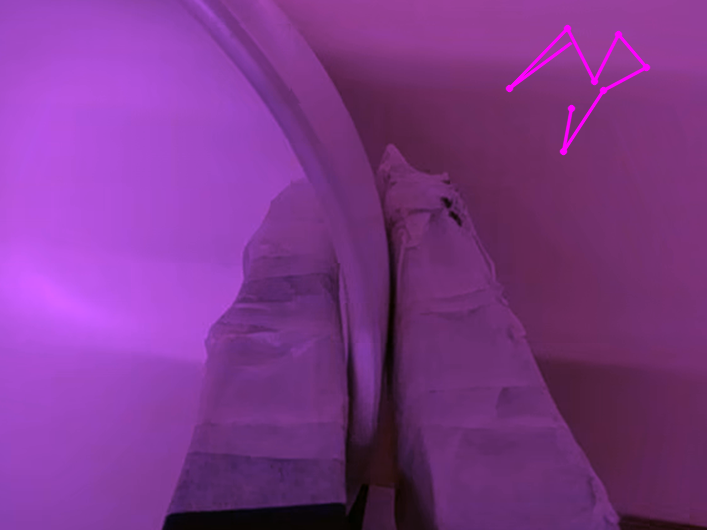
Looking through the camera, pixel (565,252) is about 6 inches away.
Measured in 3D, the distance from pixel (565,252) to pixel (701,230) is 1 inch.
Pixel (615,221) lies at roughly 6 inches from the camera.
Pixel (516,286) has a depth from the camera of 6 inches.
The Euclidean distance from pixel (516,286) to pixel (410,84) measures 2 inches.
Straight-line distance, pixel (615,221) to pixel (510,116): 1 inch.
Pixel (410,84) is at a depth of 6 inches.
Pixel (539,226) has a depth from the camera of 6 inches.
